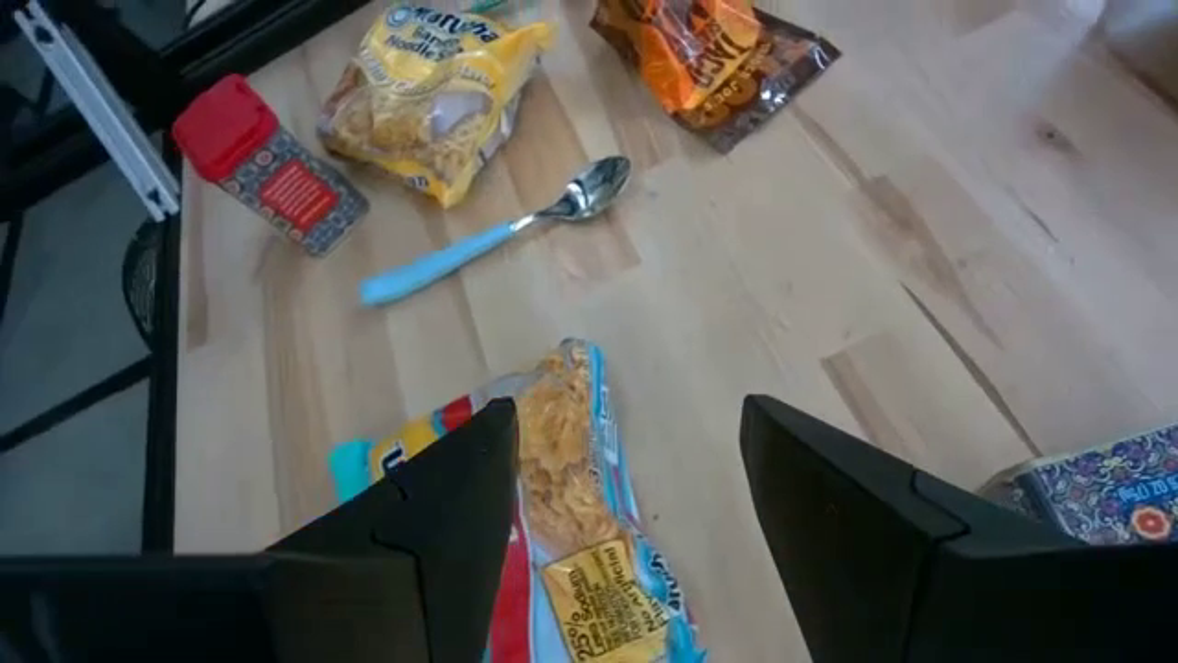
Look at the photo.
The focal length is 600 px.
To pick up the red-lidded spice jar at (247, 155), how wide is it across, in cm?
4.1 cm

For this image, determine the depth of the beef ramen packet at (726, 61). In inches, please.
12.0 in

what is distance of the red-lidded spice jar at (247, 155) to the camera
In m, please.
0.292 m

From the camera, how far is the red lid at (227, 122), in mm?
297 mm

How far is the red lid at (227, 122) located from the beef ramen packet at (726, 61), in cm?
25.3 cm

